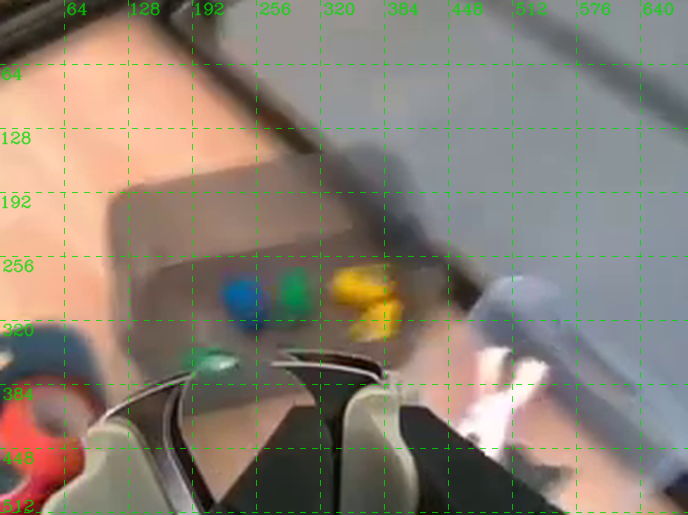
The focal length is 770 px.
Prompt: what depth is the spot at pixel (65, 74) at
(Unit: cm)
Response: 68.4 centimeters

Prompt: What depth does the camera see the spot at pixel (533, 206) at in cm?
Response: 174.9 centimeters

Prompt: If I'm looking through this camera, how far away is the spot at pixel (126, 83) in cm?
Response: 67.8 centimeters

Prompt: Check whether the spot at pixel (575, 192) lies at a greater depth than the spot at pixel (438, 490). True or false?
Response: true

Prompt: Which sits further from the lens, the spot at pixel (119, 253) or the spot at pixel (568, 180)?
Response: the spot at pixel (568, 180)

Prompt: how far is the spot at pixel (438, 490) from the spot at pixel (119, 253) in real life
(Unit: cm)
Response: 44.1 centimeters

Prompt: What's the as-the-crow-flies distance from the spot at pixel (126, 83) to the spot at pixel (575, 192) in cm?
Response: 131.0 centimeters

